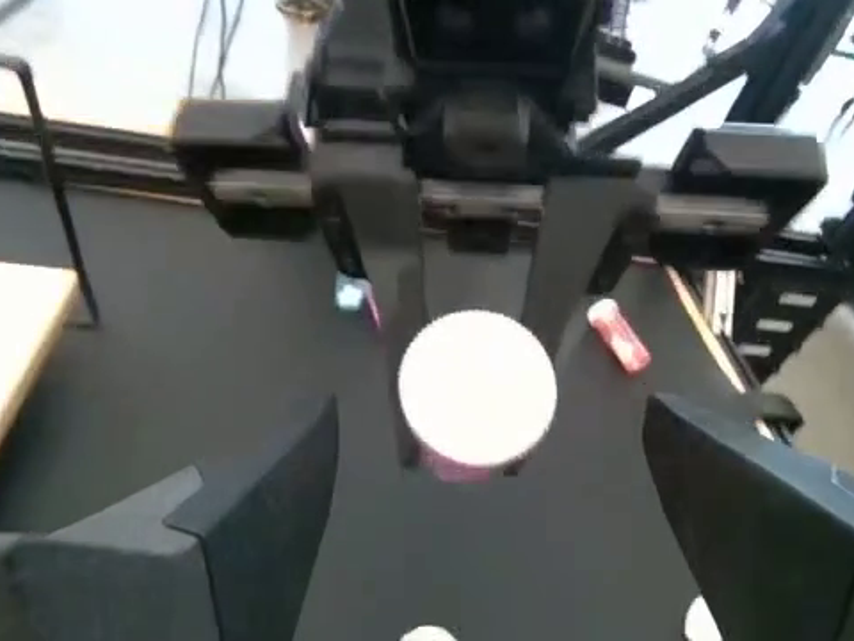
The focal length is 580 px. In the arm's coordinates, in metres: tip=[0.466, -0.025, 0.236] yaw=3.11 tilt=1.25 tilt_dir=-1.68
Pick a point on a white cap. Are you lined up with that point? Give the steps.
White cap: pixel (477, 381)
Where the gripper would land if it went straight down: (490, 426)
Gap right in the image ~ -0.007 m
Gap up in the image ~ -0.003 m
Image right, in the arm's axes = (cos(yaw), sin(yaw)) = (cos(3.11), sin(3.11)) = (-1.000, 0.032)
Image up, in the arm's axes = (-sin(yaw), cos(yaw)) = (-0.032, -1.000)
Move = gap right * image right + gap up * image up = -0.007 * (-1.000, 0.032) + (-0.003) * (-0.032, -1.000) = (0.007, 0.003) m
Target = tip + move = (0.466, -0.025) + (0.007, 0.003) = (0.473, -0.022) m
Length of the move = sqrt(0.007**2 + 0.003**2) = 0.008 m
Lined up (within 0.02 m)? 0.008 < 0.02, so yes
